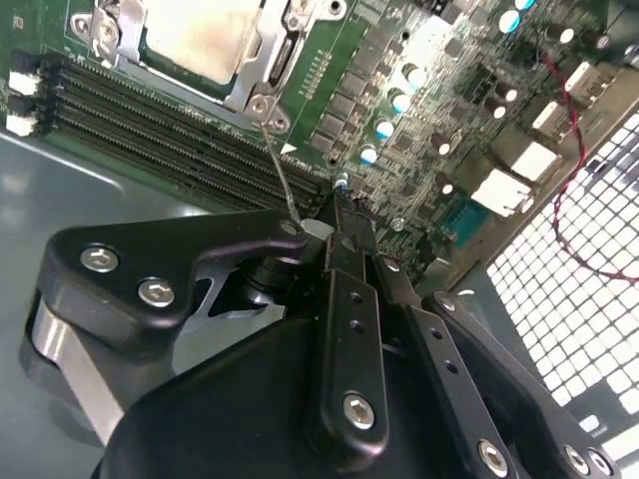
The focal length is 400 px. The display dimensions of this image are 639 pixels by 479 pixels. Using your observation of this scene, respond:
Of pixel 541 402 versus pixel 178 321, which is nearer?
pixel 178 321

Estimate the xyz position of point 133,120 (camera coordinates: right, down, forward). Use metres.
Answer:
(-0.089, -0.057, 0.191)

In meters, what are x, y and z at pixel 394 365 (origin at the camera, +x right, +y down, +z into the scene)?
(0.017, 0.028, 0.086)

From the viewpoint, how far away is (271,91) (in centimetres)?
18.0

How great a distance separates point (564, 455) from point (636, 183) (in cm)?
10.8

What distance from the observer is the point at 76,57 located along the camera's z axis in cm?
17.7

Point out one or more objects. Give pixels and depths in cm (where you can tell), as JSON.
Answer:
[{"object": "thin wire locking lever", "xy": [278, 165]}, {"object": "perforated back panel", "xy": [560, 288], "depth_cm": 14.9}, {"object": "pale cpu", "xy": [194, 34], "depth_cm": 16.3}, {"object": "silver cpu cover", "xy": [268, 51], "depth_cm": 16.8}]

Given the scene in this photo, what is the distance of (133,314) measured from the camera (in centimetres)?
6.4

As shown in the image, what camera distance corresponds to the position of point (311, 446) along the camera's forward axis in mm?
61

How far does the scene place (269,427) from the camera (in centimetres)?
6.1

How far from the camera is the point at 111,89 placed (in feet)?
0.598

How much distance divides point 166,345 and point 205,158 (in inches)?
5.79

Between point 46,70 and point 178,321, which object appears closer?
point 178,321

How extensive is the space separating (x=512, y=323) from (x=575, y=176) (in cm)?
6.7

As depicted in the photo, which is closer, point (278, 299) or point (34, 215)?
point (278, 299)

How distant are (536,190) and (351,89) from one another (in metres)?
0.095

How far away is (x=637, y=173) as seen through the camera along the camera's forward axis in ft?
0.453

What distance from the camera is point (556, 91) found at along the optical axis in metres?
0.170
